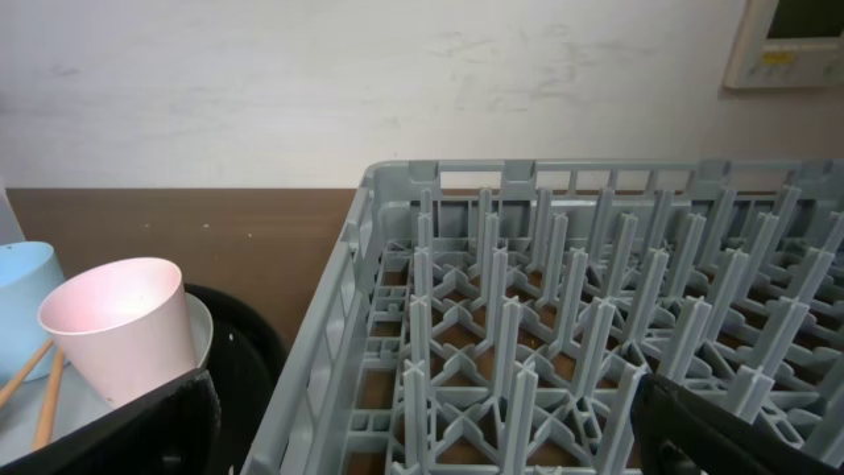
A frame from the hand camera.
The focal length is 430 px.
Q: left or right of the jaws: the pink cup
A: left
Q: What's the camera's distance to the pink cup? (in cm)
A: 25 cm
